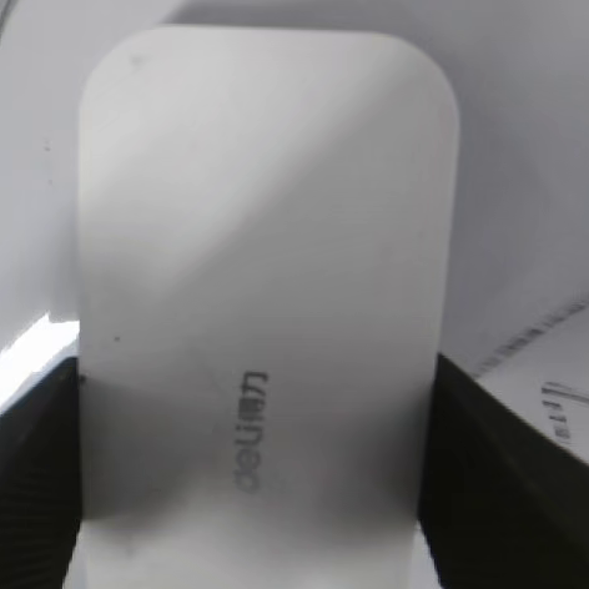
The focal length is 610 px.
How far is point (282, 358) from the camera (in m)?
0.10
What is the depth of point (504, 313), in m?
0.15
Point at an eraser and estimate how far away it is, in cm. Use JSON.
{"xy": [266, 240], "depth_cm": 9.7}
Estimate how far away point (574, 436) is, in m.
0.16
